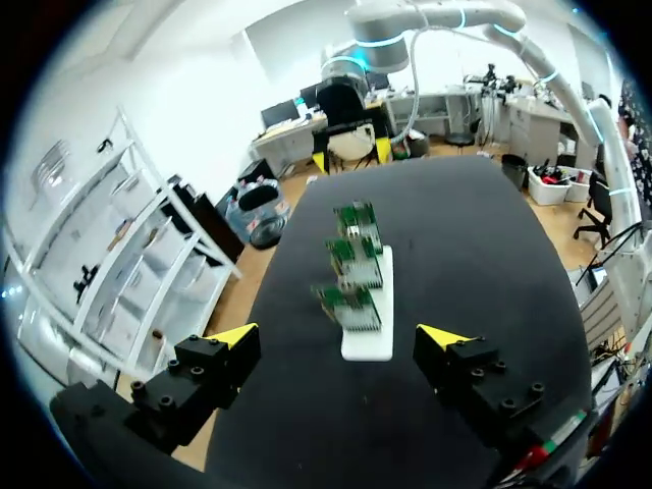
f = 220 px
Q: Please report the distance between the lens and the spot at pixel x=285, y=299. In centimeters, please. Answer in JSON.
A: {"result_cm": 43.6}
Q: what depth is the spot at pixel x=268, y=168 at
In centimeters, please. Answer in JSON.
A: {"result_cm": 253.7}
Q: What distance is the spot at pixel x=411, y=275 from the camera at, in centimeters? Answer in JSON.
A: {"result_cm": 37.8}
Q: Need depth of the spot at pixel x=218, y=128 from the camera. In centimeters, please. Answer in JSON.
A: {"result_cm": 206.5}
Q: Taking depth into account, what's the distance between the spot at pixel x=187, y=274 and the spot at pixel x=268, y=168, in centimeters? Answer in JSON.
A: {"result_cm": 170.6}
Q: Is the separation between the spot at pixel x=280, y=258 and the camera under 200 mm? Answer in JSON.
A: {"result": false}
